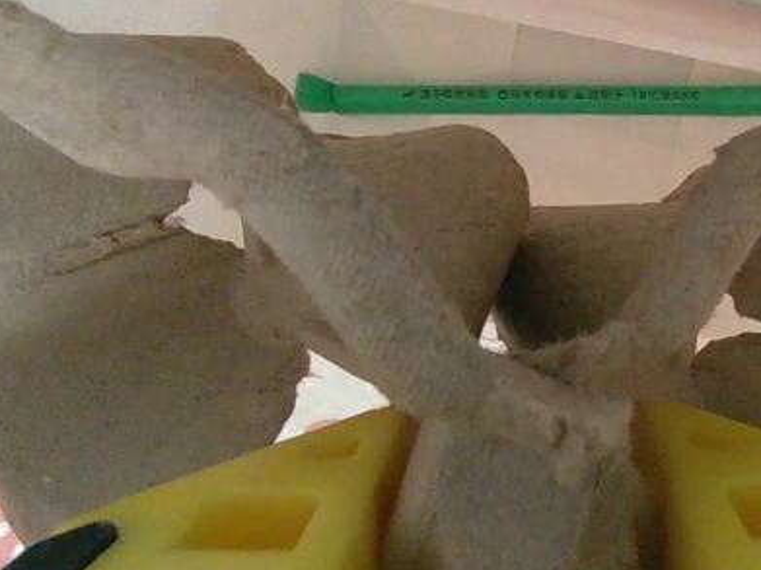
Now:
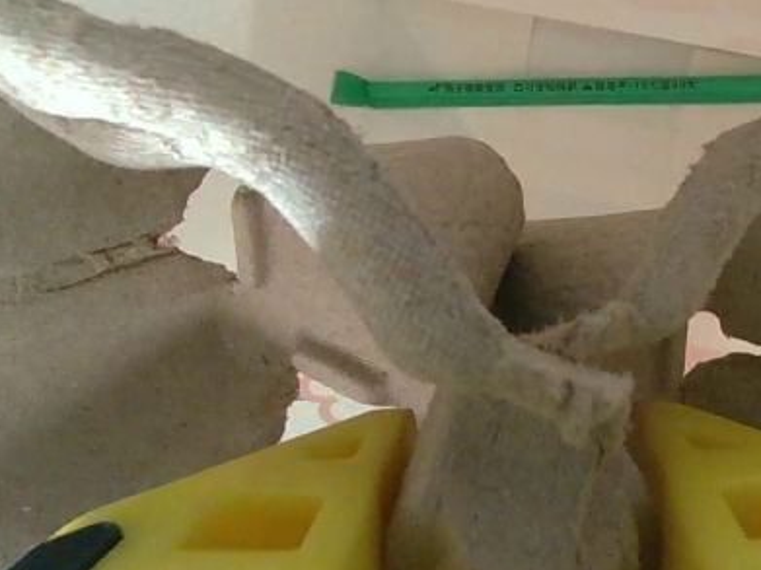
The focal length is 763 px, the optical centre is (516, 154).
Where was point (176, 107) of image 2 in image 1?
moved
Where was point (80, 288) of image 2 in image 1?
moved
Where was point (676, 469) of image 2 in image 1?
on the gripper
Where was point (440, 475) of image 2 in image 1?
moved
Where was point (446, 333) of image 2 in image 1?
moved
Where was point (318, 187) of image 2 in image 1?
moved
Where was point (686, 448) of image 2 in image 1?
on the gripper
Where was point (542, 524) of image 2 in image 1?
moved
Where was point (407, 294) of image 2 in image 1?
moved
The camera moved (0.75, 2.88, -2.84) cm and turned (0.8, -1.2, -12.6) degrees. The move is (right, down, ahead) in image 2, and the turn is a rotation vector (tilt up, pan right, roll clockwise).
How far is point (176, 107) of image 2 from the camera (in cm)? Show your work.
Same point in image 1: it moved, so can't triangulate
Estimated depth ≈ 6.6 cm
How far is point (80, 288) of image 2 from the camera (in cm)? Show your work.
Same point in image 1: it moved, so can't triangulate
Estimated depth ≈ 11.1 cm
